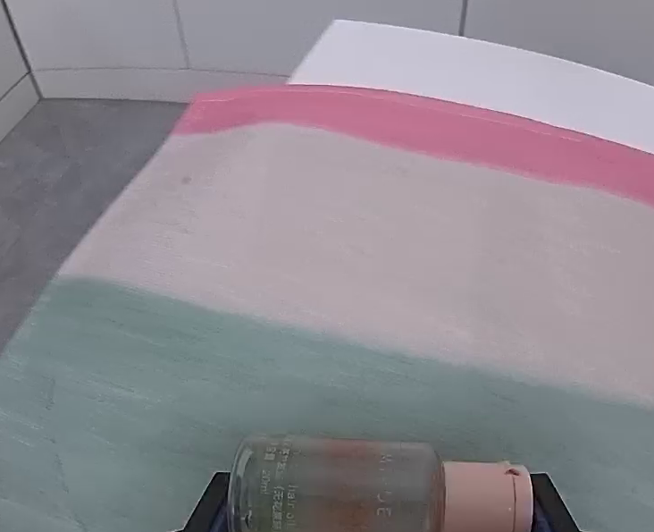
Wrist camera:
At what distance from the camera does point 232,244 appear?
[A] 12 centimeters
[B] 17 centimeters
B
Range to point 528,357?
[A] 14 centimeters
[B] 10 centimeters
A
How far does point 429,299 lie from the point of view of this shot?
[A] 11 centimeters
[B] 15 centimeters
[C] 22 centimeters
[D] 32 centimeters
B
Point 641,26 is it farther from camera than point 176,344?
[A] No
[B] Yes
B
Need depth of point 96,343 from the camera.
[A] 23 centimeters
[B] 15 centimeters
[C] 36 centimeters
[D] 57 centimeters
B
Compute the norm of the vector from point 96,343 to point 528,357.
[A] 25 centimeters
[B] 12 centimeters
B
